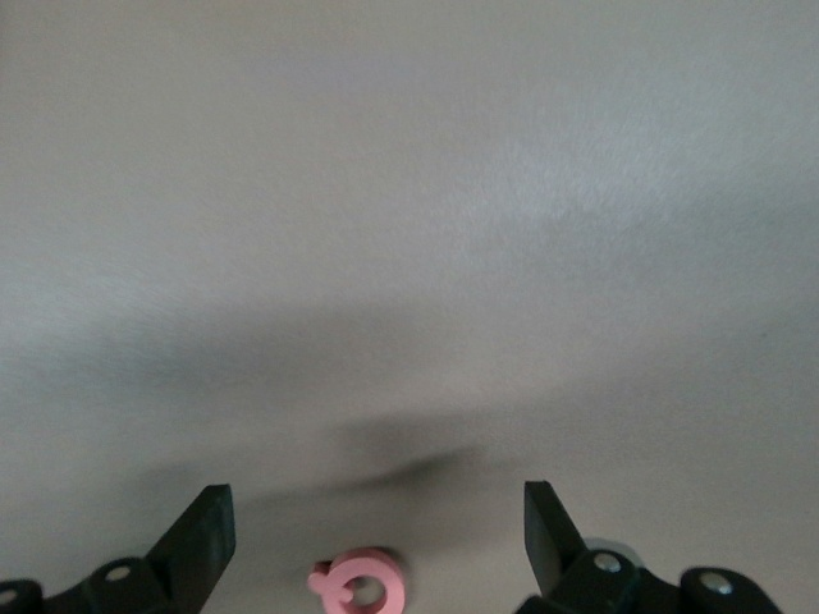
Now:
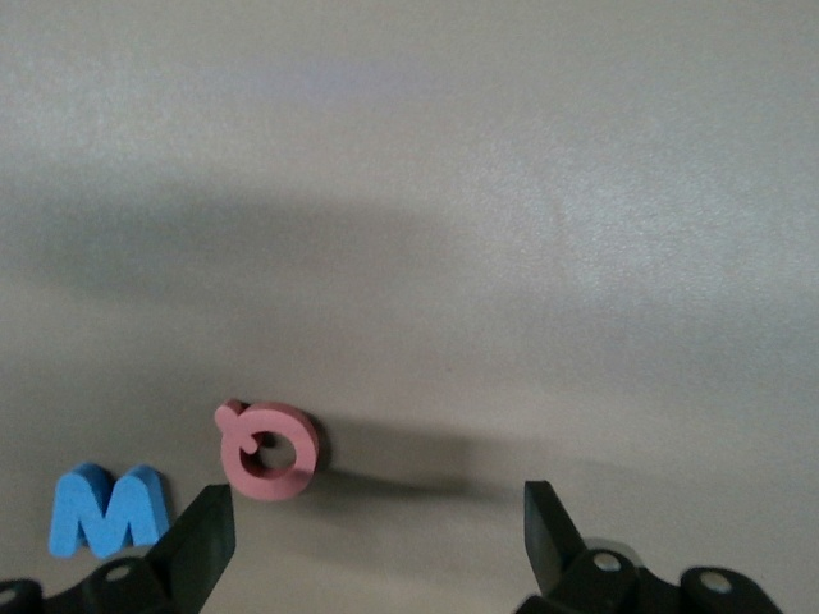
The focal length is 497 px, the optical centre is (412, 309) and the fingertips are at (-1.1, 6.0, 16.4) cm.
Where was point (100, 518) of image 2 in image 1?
out of view
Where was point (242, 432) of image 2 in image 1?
[336, 588]
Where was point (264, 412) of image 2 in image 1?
[345, 563]
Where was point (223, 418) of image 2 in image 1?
[316, 583]
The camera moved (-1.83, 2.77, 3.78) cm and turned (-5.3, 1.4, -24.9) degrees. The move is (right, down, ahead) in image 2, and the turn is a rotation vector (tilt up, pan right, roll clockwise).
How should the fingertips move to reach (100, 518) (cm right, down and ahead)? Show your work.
Same point in image 1: out of view, so can't triangulate
Estimated depth: about 16.8 cm
Right of the camera: about -10.7 cm
Down from the camera: about 7.2 cm
From the fingertips = (right, down, depth) - fingertips = (-10.7, 7.2, 16.8) - (-1.1, 6.0, 16.4) = (-9.6, 1.2, 0.4) cm
Would the fingertips close on that exact spot? no
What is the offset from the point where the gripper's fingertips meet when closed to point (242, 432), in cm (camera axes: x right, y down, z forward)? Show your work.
Same point in image 1: (336, 588)
Lens distortion: small
Without the rotation = (336, 588) rotated by (5.3, -1.4, 24.9) degrees = (230, 476)
Shift in y = 476 - 432 = 44 px
Pixels from centre = 476 - 309 = 167 px
Depth = (focal length * move down - pixels from centre * move ahead) / shift = (497 * 2.77 - 167 * 3.78) / 44 = (1376.69 - 631.26) / 44 = 745.43 / 44 = 16.9 cm
Right of the camera = (x - centre x) * depth / focal length = (242 - 412) * 16.9 / 497 = -5.8 cm
Down from the camera = (y - centre y) * depth / focal length = (432 - 309) * 16.9 / 497 = 4.2 cm
From the fingertips = (right, down, depth) - fingertips = (-5.8, 4.2, 16.9) - (-1.1, 6.0, 16.4) = (-4.7, -1.8, 0.5) cm
Would the fingertips close on that exact spot? maybe
